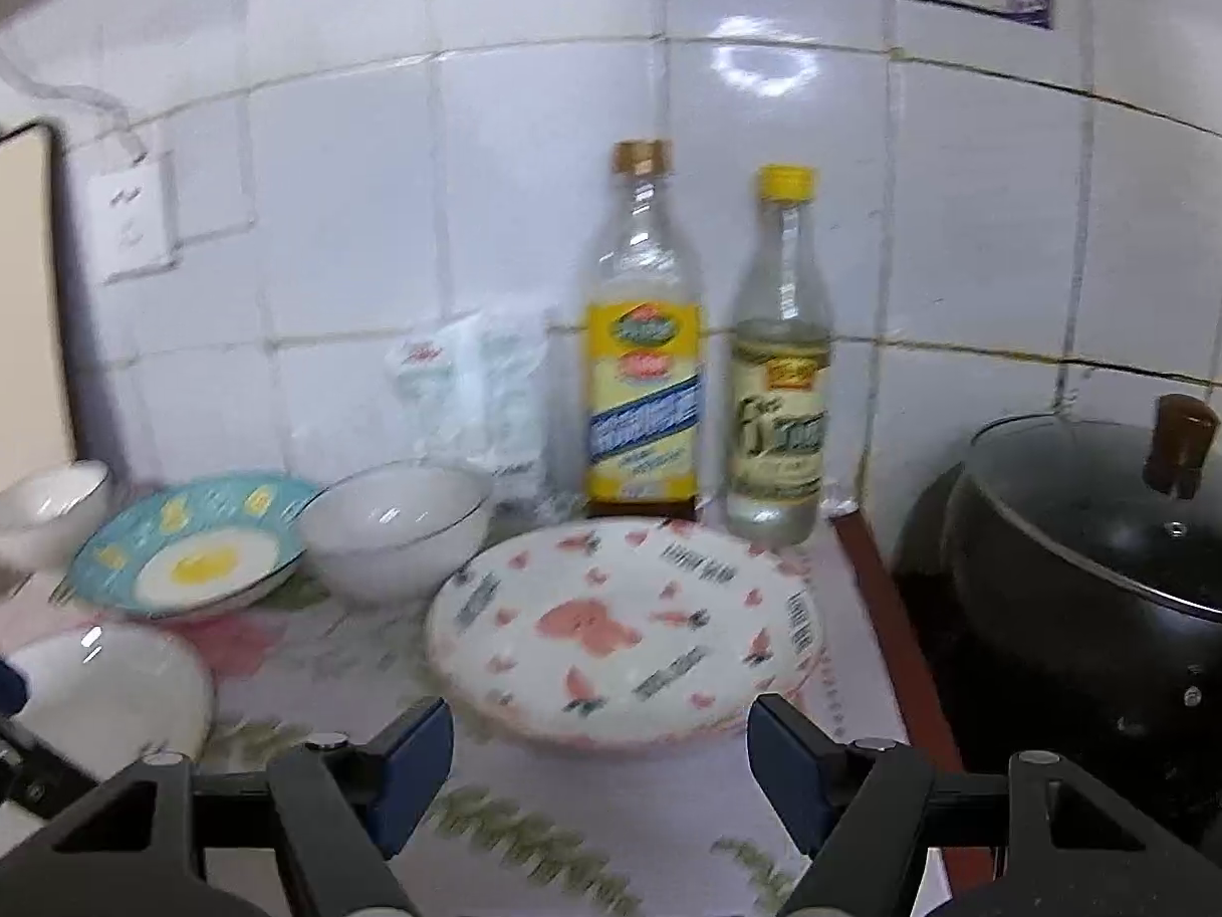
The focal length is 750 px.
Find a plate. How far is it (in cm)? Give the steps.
Location: (616, 634)
Edges: (427, 635), (822, 635)
Size in pixels = 822 − 427 = 395 px
Actual size ≈ 19.6 cm
Depth = focal length × actual size / size in pixels = 750 × 19.6 / 395 = 37.2 cm
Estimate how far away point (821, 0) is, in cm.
37.2
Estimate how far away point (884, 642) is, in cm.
39.6
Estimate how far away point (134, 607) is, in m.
0.423
